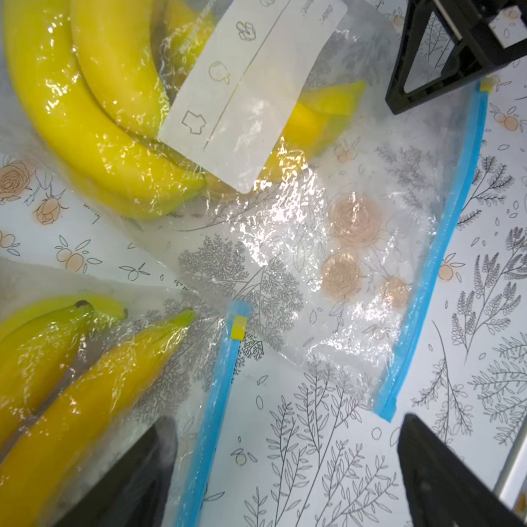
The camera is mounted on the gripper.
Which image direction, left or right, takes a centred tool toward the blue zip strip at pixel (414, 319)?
Right.

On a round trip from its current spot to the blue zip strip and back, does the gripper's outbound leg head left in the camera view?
No.

